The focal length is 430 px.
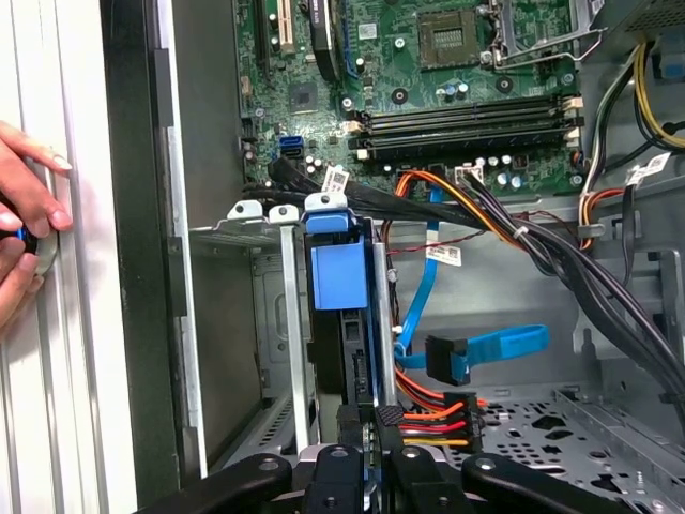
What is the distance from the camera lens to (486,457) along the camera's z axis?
4.29 inches

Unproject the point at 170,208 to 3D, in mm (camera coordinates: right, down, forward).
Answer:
(-68, -21, 170)

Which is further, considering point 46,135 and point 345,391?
point 46,135

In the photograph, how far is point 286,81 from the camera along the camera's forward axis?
321 millimetres

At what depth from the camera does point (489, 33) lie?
0.307 meters

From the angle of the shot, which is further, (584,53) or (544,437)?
(584,53)

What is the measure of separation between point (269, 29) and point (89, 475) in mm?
390

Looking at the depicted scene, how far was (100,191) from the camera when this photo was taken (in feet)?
1.166

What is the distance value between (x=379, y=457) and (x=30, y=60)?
17.00 inches

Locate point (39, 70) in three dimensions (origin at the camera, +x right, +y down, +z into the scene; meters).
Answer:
(-0.259, -0.165, 0.361)

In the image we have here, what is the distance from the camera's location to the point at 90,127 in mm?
356

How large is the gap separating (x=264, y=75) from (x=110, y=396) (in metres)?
0.290

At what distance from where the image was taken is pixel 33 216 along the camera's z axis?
32.6 centimetres

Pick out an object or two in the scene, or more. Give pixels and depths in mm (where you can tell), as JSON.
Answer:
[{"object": "cables", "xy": [439, 411]}, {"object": "disk", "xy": [340, 311], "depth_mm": 179}]

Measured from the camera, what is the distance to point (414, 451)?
0.116 m

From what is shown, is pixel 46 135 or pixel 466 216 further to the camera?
pixel 46 135

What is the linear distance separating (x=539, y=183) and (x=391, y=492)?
259 millimetres

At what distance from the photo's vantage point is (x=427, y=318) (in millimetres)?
327
